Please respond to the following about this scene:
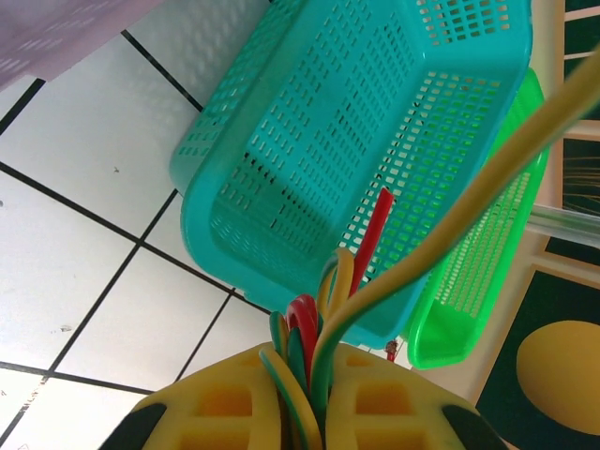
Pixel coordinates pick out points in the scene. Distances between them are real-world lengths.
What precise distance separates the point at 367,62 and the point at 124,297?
0.301 metres

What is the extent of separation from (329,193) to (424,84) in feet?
0.567

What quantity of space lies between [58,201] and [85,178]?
0.065ft

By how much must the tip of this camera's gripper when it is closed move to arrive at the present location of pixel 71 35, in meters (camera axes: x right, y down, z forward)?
(-0.086, -0.106, 0.044)

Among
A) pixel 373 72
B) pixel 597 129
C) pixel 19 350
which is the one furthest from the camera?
pixel 597 129

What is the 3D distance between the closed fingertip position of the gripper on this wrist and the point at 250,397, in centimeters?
2.8

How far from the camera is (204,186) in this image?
0.159 meters

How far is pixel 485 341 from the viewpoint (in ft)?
2.292

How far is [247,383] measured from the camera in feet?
0.234

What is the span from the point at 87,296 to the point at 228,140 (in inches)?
6.20

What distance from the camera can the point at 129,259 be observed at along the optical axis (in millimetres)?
254

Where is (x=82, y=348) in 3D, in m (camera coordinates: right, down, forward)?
(-0.146, 0.082, 0.247)

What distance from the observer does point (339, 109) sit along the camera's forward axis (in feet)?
1.157

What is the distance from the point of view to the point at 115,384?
272 millimetres

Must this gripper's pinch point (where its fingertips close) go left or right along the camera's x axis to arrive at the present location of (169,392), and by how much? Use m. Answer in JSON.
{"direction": "left", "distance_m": 0.025}

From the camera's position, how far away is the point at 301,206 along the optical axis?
35.3 centimetres

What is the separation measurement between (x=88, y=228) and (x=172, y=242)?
2.29 inches

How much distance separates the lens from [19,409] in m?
0.230

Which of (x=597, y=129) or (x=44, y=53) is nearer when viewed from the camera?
(x=44, y=53)

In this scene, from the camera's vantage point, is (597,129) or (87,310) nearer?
(87,310)

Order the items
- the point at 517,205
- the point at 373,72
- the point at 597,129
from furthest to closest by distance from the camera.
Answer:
the point at 517,205 → the point at 597,129 → the point at 373,72

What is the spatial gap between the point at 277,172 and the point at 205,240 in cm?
16.4

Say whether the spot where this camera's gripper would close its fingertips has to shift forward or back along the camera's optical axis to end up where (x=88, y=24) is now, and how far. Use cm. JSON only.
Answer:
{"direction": "forward", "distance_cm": 4.5}

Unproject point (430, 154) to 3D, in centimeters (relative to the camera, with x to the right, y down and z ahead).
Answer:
(14.0, -7.7, 39.0)

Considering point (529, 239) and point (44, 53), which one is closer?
point (44, 53)

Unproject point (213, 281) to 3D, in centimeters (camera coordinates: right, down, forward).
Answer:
(-7.1, 4.6, 31.0)

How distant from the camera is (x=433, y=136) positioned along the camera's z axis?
392 millimetres
